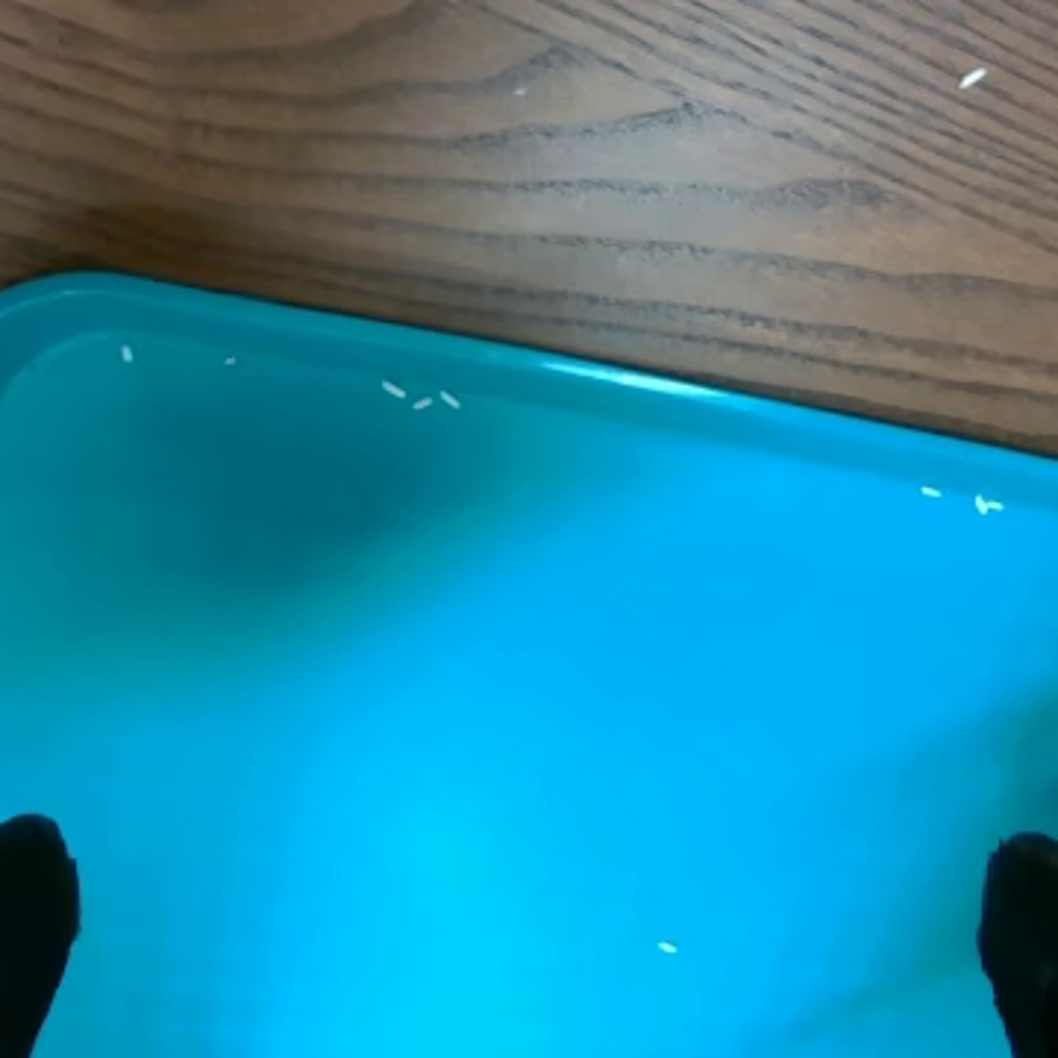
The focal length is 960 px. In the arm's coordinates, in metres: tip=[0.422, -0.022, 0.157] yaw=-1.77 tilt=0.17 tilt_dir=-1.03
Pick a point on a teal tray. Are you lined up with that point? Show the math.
Teal tray: pixel (539, 703)
Where the gripper would land: (451, 452)
Offset right in the image ≈ 0.023 m
Offset up in the image ≈ -0.075 m
Image right, in the arm's axes = (cos(yaw), sin(yaw)) = (cos(-1.77), sin(-1.77)) = (-0.198, -0.980)
Image up, in the arm's axes = (-sin(yaw), cos(yaw)) = (0.980, -0.198)
Move = offset right · image right + offset up · image up = 0.023 · (-0.198, -0.980) + (-0.075) · (0.980, -0.198) = (-0.078, -0.008) m
Goal = tip + move = (0.422, -0.022) + (-0.078, -0.008) = (0.344, -0.030) m
Length of the move = √((-0.078)² + (-0.008)²) = 0.078 m
Lined up (within 0.02 m)? 0.078 ≥ 0.02, so no
